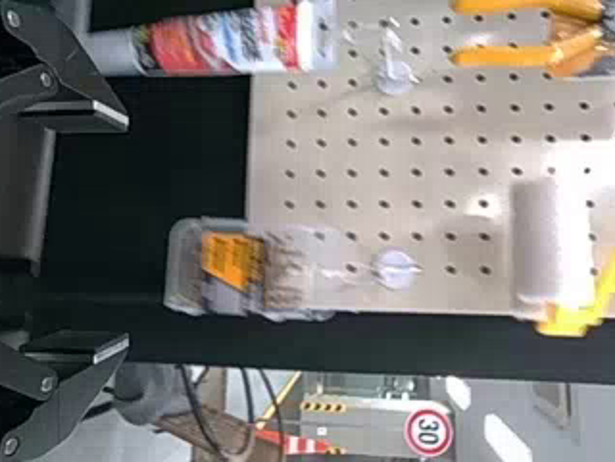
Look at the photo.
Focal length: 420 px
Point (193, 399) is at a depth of 117.5 cm.
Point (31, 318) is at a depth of 46.2 cm.
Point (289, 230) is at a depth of 29.8 cm.
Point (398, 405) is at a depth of 407.9 cm.
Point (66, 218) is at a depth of 47.7 cm.
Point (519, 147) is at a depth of 36.9 cm.
